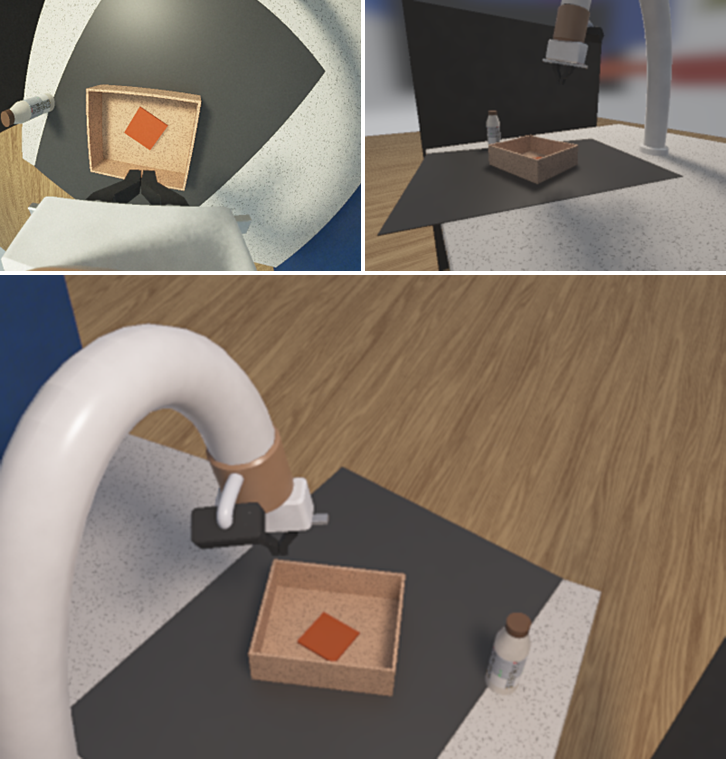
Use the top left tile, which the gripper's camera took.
Input: The tile at [145, 128] — depth? Answer in cm. Just the number.
Output: 34.9
Input: the camera and the bin at [129, 152] less than 90 cm apart?
Output: Yep.
Input: Which is the far one, the bottle at [28, 110] or the surface at [33, 85]?
Output: surface at [33, 85]
